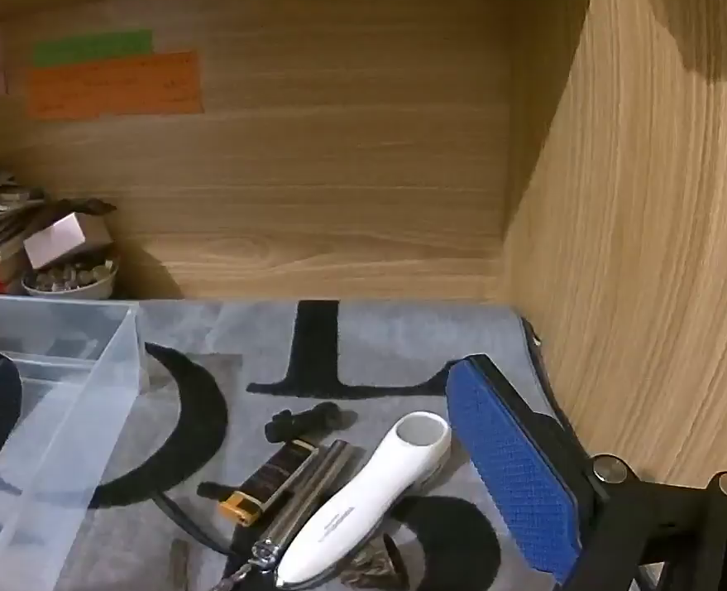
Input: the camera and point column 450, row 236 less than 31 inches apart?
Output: Yes.
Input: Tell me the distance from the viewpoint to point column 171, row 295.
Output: 22.1 inches.
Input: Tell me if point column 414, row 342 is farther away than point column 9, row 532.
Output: Yes.
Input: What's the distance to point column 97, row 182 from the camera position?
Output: 19.7 inches.
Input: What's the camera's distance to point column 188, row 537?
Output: 10.5 inches.
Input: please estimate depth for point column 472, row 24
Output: 17.7 inches.
